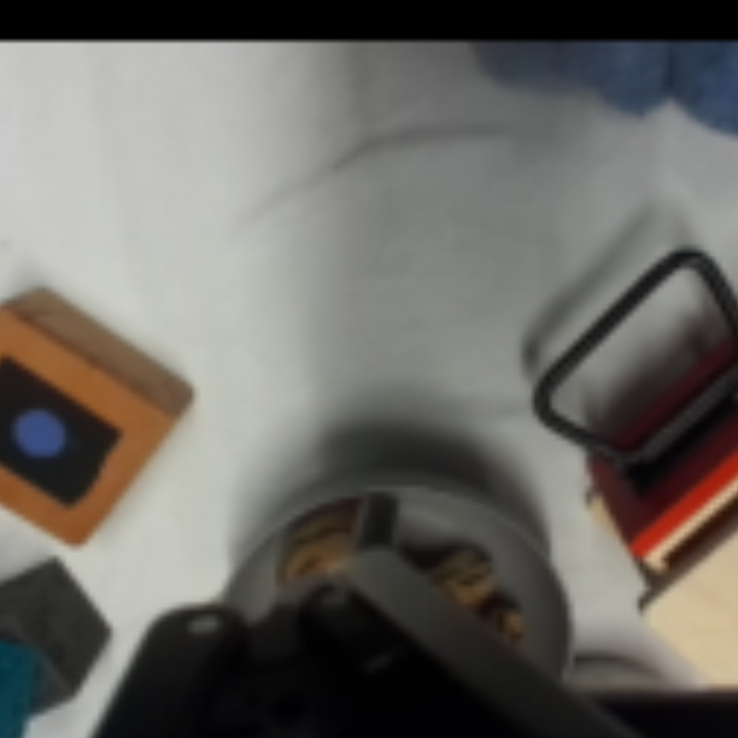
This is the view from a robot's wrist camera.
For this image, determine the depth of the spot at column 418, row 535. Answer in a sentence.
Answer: The camera sees the spot at column 418, row 535 at a depth of 393 millimeters.
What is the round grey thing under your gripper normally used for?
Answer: It looks like a container, which is normally used for holding things.
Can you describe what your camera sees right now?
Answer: I'm looking down at a white, cloth-like surface with my dark gripper at the bottom of the view, over a round grey container holding some brown items. To the left are an orange-and-brown block-like object and a dark grey one, and to the right is a black loop above some red and cream items. Something blue and soft-looking is in the top right corner.
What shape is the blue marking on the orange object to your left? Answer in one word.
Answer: Circle
